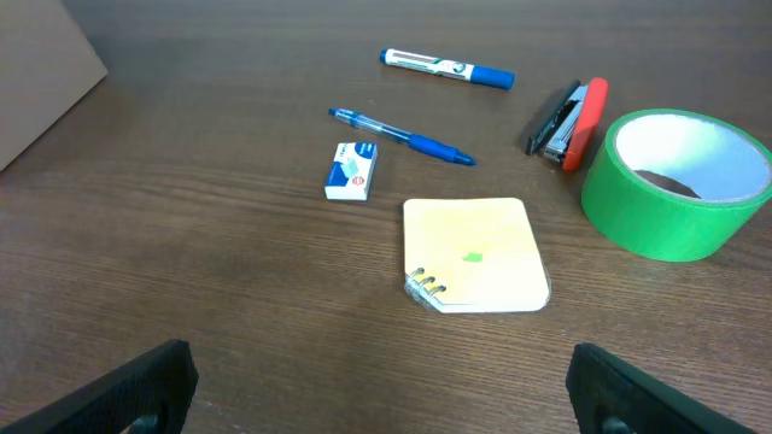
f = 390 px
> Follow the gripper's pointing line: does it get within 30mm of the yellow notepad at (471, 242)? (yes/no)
No.
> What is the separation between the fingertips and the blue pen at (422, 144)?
Roughly 9.6in.
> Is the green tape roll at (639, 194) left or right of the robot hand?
Right.
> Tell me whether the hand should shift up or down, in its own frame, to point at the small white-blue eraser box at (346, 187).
Down.
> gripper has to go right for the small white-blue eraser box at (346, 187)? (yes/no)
No.
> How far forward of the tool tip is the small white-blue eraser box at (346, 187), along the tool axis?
Roughly 7.7in.
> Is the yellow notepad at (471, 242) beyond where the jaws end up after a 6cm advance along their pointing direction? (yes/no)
Yes.
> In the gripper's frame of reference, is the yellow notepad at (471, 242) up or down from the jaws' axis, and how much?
Down: 1.8in.
